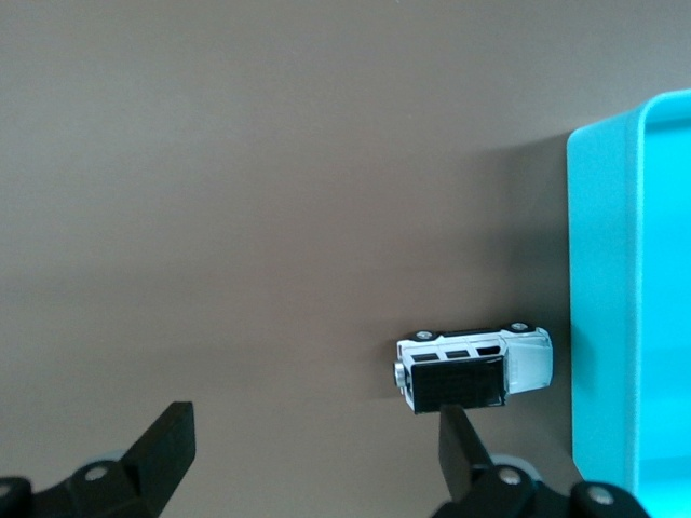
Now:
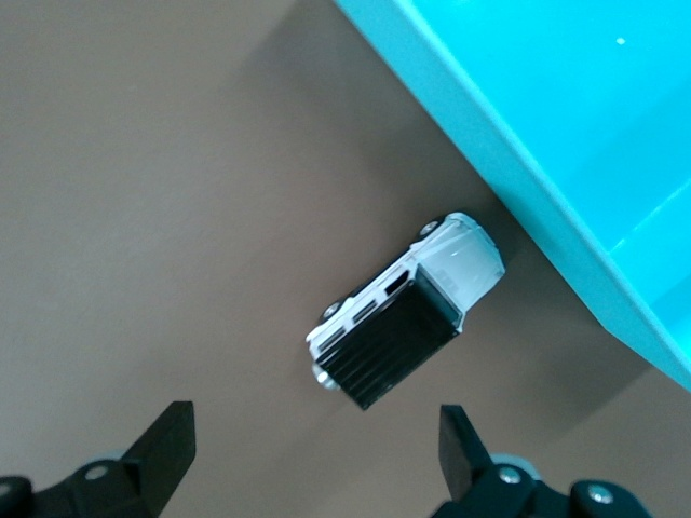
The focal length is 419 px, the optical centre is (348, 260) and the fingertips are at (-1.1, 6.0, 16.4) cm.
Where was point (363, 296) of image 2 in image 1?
[456, 342]
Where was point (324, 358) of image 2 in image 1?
[415, 367]
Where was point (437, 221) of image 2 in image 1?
[527, 326]
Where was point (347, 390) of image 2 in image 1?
[415, 394]
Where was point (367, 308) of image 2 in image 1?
[459, 353]
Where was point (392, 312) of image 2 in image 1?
[478, 368]
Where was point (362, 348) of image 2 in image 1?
[442, 375]
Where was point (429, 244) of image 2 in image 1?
[518, 339]
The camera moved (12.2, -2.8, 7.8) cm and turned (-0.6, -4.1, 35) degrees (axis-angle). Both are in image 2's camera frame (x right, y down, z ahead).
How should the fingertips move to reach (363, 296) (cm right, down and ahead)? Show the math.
Match in image 1: (456, 342)
Lens distortion: small
Corrected for the turn = (456, 342) rotated by (0.6, 4.1, -35) degrees = (514, 252)
Disparity in x = 514 - 363 = 151 px
Pixels from centre = 514 - 348 = 166 px
Depth = (focal length * move right - pixels from centre * move ahead) / disparity = (419 * 12.2 - 166 * 7.8) / 151 = (5111.8 - 1294.8) / 151 = 3817 / 151 = 25.3 cm
Right of the camera = (x - centre x) * depth / focal length = (363 - 348) * 25.3 / 419 = 0.9 cm
Down from the camera = (y - centre y) * depth / focal length = (296 - 260) * 25.3 / 419 = 2.2 cm
From the fingertips = (right, down, depth) - fingertips = (0.9, 2.2, 25.3) - (-1.1, 6.0, 16.4) = (2.0, -3.8, 8.9) cm
If I closed now, would that point be between the fingertips? no
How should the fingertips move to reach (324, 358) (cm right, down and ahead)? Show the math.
Match in image 1: (415, 367)
Lens distortion: small
Corrected for the turn = (415, 367) rotated by (0.6, 4.1, -35) degrees = (493, 297)
Disparity in x = 493 - 324 = 169 px
Pixels from centre = 493 - 348 = 145 px
Depth = (focal length * move right - pixels from centre * move ahead) / disparity = (419 * 12.2 - 145 * 7.8) / 169 = (5111.8 - 1131) / 169 = 3980.8 / 169 = 23.6 cm
Right of the camera = (x - centre x) * depth / focal length = (324 - 348) * 23.6 / 419 = -1.4 cm
Down from the camera = (y - centre y) * depth / focal length = (358 - 260) * 23.6 / 419 = 5.5 cm
From the fingertips = (right, down, depth) - fingertips = (-1.4, 5.5, 23.6) - (-1.1, 6.0, 16.4) = (-0.3, -0.5, 7.2) cm
If I closed now, would that point be between the fingertips? no
